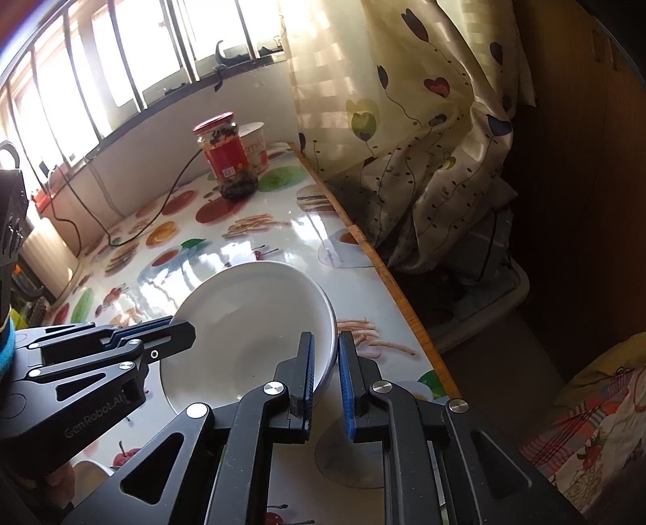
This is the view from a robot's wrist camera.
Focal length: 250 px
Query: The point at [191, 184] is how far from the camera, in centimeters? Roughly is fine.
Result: 49 cm.
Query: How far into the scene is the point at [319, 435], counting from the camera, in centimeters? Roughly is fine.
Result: 13 cm.
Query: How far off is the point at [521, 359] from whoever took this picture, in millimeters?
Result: 604 mm.
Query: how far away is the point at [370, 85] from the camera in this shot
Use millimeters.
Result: 296 mm.
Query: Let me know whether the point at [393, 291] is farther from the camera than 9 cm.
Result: Yes.
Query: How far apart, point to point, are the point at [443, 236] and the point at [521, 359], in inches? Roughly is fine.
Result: 24 in.
